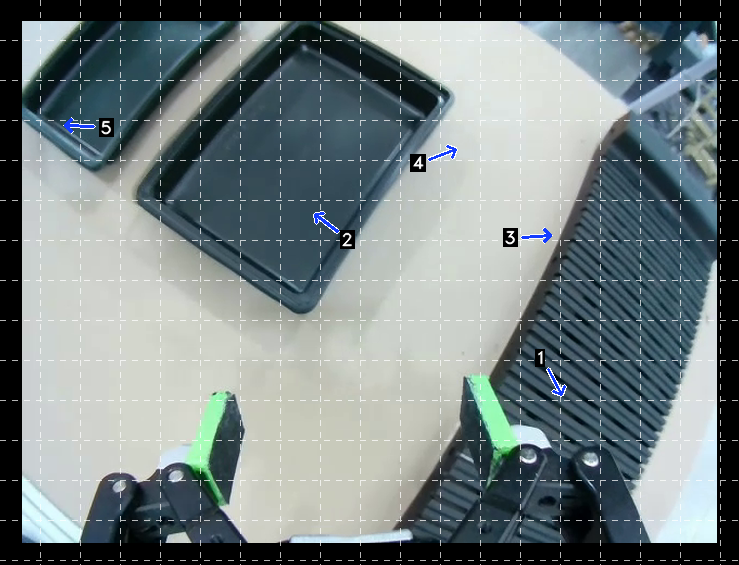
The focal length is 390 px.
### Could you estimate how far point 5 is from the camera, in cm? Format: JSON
{"value_cm": 23.1}

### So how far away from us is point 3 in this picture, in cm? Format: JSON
{"value_cm": 28.9}

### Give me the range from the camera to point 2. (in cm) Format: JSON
{"value_cm": 25.6}

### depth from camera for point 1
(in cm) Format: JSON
{"value_cm": 25.5}

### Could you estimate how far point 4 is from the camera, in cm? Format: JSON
{"value_cm": 28.3}

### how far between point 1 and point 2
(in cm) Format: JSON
{"value_cm": 21.4}

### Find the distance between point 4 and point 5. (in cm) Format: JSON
{"value_cm": 31.8}

